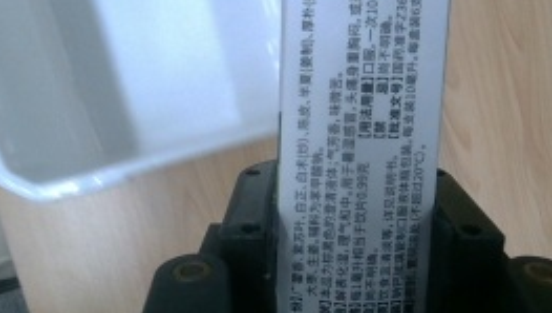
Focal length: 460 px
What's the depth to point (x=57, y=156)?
13 in
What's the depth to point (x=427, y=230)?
3 in
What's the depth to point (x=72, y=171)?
13 in
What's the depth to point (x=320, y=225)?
3 in
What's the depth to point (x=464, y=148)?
14 in
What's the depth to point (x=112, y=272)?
13 in
